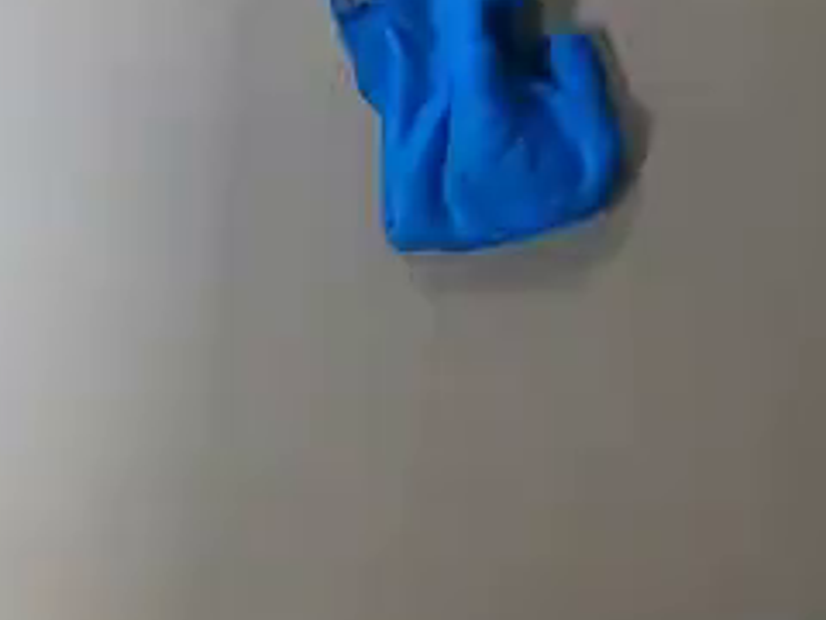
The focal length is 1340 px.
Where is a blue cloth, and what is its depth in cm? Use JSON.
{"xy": [500, 129], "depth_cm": 57.0}
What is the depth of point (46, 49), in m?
0.603
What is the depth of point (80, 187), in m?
0.612
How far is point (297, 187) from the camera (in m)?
0.612
